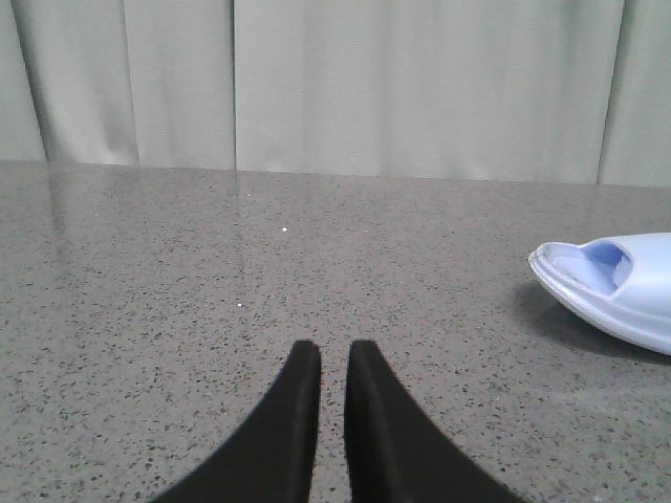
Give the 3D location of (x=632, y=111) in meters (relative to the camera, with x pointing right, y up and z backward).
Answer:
(0.334, 0.134, -0.588)

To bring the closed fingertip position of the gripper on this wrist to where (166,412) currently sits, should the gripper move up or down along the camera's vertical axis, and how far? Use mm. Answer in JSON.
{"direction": "down", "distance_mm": 51}

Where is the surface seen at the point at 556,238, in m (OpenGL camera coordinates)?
(0.194, -0.007, -0.458)

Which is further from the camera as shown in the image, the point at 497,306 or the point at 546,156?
the point at 546,156

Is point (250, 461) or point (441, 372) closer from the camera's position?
point (250, 461)

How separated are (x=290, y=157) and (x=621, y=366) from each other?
43.2cm

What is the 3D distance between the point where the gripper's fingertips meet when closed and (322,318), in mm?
206

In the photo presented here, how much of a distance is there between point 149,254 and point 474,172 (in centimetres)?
39.6

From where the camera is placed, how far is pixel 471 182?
61.8 centimetres

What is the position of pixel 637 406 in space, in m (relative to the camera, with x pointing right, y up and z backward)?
(0.147, -0.086, -0.255)

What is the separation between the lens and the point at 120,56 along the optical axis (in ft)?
1.908

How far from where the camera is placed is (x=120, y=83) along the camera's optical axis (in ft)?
1.948

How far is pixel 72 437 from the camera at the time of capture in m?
0.224

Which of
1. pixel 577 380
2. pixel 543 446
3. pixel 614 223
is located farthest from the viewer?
pixel 614 223

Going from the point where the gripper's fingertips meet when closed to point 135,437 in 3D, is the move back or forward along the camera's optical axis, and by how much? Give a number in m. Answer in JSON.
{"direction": "forward", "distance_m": 0.109}

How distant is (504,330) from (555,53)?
390 millimetres

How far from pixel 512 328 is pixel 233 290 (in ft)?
0.595

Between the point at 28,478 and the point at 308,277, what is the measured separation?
0.206m

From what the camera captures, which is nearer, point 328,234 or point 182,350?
point 182,350

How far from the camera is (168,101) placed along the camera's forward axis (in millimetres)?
603

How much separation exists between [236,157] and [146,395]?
416mm

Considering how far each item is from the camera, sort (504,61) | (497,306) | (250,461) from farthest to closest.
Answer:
(504,61) → (497,306) → (250,461)

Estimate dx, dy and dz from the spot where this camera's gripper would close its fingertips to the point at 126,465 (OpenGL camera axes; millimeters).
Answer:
(-84, -62, -95)

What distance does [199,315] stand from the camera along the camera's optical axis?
319 mm

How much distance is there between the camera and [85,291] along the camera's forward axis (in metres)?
0.345

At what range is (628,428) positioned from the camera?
0.789 feet

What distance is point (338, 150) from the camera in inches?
24.50
